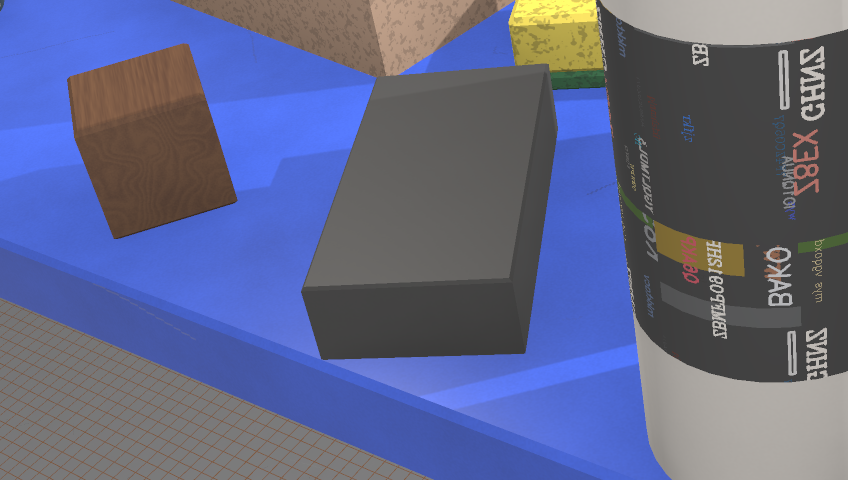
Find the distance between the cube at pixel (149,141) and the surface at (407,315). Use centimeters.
11.1
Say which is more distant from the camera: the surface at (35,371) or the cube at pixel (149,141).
surface at (35,371)
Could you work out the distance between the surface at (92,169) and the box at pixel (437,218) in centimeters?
11.4
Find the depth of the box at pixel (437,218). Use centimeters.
35.7
